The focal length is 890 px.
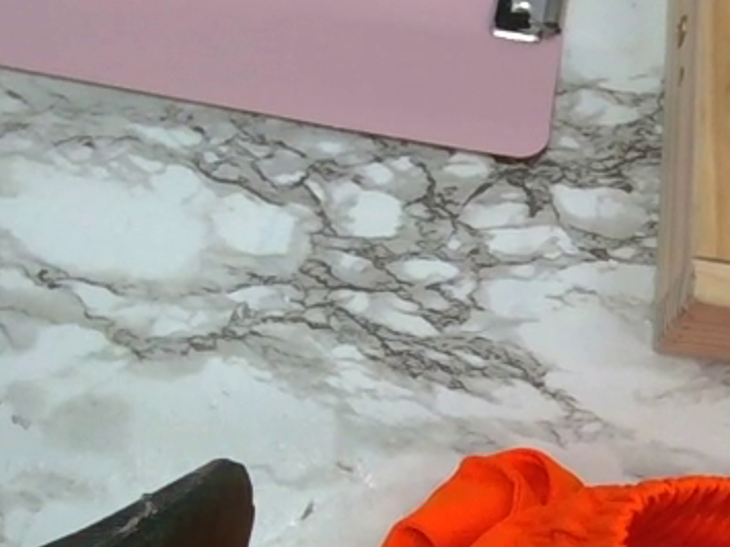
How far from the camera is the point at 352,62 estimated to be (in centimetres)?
38.4

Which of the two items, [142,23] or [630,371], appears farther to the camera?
[142,23]

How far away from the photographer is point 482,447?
1.036 ft

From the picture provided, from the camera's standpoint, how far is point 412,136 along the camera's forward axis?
36.8 centimetres

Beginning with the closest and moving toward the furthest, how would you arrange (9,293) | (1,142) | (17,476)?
(17,476)
(9,293)
(1,142)

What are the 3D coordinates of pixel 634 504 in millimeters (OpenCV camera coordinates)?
(65, 57, 207)

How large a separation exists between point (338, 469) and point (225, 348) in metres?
0.061

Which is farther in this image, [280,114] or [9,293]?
[280,114]

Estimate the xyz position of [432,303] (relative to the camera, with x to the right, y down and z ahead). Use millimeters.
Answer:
(26, 12, 340)

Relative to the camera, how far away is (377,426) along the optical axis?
321 millimetres

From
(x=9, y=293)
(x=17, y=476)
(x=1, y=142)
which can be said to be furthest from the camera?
(x=1, y=142)

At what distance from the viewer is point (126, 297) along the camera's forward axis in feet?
1.132

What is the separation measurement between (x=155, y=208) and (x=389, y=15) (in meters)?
0.127

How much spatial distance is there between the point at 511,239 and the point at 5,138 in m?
0.194

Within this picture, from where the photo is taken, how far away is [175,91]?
1.247 ft

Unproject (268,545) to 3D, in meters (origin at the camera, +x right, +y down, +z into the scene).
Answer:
(-0.032, 0.092, 0.305)

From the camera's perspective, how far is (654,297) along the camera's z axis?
13.23 inches

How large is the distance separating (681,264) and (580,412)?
6.6 cm

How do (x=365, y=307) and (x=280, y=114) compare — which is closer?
(x=365, y=307)

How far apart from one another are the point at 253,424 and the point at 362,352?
46 millimetres

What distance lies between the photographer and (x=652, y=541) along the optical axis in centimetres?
24.0

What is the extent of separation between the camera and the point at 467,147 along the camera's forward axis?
1.198 ft

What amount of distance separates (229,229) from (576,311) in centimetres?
13.5
